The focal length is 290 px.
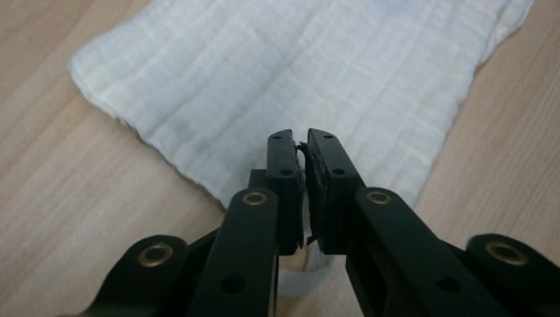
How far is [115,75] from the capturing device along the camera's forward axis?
0.127 meters

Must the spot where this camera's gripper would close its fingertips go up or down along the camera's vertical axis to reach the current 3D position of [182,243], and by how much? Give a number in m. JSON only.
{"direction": "down", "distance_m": 0.017}

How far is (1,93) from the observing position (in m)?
0.120

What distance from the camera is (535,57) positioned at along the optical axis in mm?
148

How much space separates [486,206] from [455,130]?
0.119 feet

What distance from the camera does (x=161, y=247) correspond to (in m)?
0.062

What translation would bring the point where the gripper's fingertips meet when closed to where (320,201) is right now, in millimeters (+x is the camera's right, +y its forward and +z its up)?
(2, -25, -11)

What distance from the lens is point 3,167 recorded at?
11.2 cm

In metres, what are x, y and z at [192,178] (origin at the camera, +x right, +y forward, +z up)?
(-0.036, 0.117, -0.008)

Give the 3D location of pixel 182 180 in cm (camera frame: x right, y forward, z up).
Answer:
(-3.9, 11.6, -0.9)

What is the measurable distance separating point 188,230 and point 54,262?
49 millimetres

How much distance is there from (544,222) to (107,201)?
0.601 ft

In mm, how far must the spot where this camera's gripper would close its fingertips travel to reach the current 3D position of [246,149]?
27

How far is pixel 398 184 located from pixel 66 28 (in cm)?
16.5

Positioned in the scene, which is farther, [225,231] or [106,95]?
[106,95]

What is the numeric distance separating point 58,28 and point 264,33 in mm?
95

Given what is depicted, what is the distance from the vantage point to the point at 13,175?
0.112m

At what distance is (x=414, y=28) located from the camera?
0.479 feet

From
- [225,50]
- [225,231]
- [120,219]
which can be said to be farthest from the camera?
[225,50]

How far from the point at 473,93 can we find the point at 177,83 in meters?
0.140

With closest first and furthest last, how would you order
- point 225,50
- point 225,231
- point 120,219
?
point 225,231 → point 120,219 → point 225,50

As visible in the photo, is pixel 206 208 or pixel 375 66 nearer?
pixel 206 208

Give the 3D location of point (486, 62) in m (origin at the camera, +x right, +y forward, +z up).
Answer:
(0.105, 0.144, 0.049)

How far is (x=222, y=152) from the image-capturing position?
0.396 ft

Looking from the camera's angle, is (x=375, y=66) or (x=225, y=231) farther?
(x=375, y=66)

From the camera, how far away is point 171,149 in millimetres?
119

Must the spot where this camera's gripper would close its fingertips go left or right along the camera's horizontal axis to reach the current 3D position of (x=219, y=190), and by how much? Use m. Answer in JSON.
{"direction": "left", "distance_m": 0.034}
